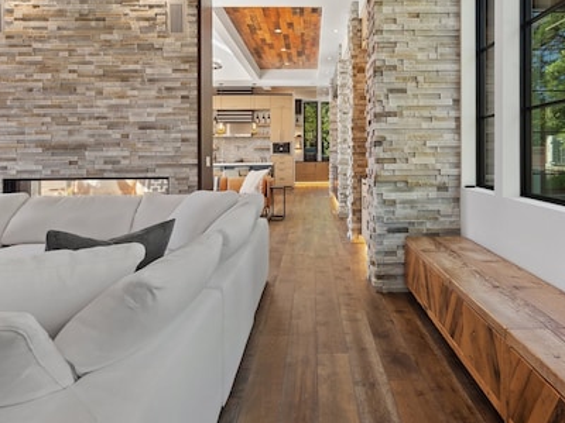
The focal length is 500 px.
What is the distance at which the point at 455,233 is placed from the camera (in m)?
3.84

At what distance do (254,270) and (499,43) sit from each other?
212cm

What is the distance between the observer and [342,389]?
233cm

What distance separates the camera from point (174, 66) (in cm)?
558

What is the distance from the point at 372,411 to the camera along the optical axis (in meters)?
2.12

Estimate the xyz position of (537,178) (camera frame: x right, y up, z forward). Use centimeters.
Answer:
(151, 19, 280)

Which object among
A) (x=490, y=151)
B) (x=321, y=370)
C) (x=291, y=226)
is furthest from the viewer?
(x=291, y=226)

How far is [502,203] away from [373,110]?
1369 mm

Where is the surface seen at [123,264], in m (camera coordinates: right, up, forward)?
(-0.44, -0.14, 1.46)

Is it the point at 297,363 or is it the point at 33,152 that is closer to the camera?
the point at 297,363

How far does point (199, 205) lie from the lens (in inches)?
142

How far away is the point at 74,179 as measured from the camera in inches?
228

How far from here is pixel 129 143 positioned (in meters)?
5.66

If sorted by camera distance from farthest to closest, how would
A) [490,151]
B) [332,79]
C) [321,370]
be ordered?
1. [332,79]
2. [490,151]
3. [321,370]

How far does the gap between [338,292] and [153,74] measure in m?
3.29

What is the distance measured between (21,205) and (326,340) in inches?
104

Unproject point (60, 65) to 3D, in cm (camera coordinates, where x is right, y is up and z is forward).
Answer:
(-239, 160, 564)

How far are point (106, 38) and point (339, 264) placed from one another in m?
3.52

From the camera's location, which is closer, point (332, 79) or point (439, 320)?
point (439, 320)

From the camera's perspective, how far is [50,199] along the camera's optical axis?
13.3 feet

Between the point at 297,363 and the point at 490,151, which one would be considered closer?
the point at 297,363

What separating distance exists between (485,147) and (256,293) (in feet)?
6.61

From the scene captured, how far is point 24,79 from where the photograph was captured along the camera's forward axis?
5.68 meters
